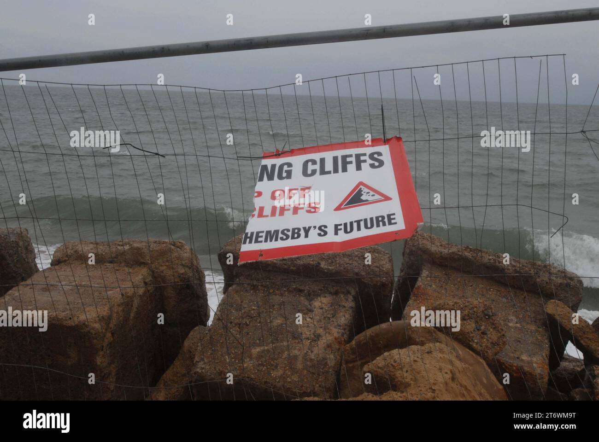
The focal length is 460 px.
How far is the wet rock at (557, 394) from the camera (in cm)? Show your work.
Opposite edges: (545, 396), (568, 397)
Actual size ≈ 20.1 cm
Size in the image = √((568 - 545)² + (397 - 396)²) = 23 px
Depth = focal length · actual size / size in the image = 460 · 20.1 / 23 = 402.0 cm
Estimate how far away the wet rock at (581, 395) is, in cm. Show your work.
Opposite edges: (569, 397), (592, 397)
Actual size ≈ 17.8 cm
Size in the image = 592 - 569 = 23 px
Depth = focal length · actual size / size in the image = 460 · 17.8 / 23 = 356.0 cm
